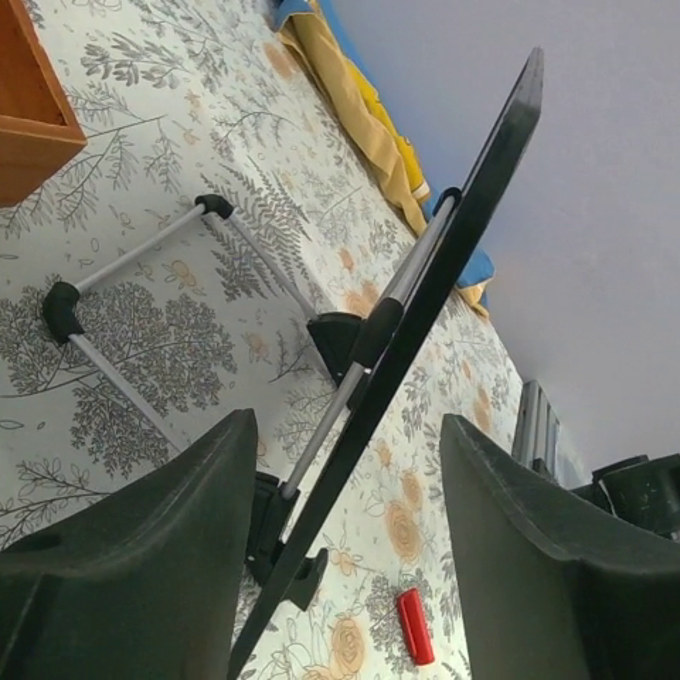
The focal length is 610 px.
Camera distance of the red marker seen at (408,602)?
1) 36.2 cm
2) 121.7 cm
3) 223.3 cm
4) 66.4 cm
=> 1
is the red marker seen at (408,602) more right than the gripper fingers
1) Yes
2) No
=> 1
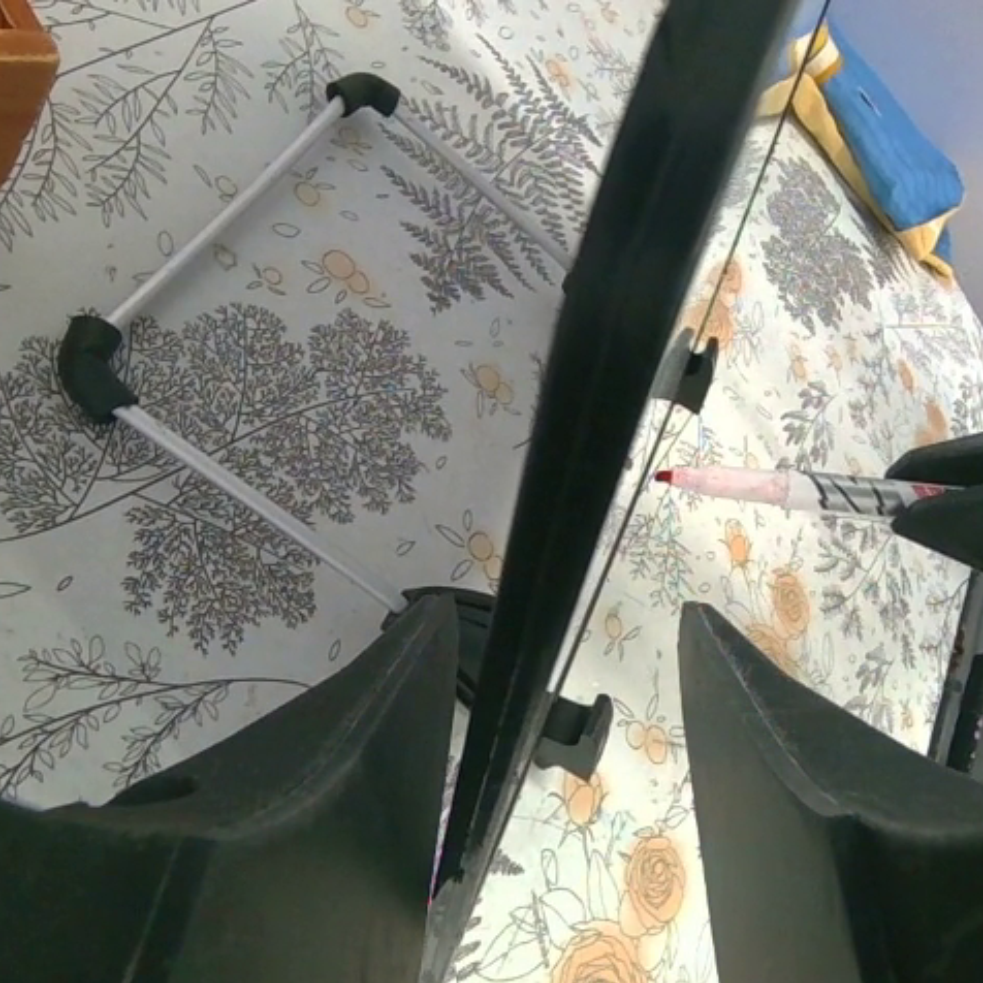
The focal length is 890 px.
Camera distance of the marker seen at (796,490)?
1) 22.1 cm
2) 12.6 cm
=> 1
is the marker seen at (796,490) more right than the gripper fingers
1) Yes
2) No
=> 1
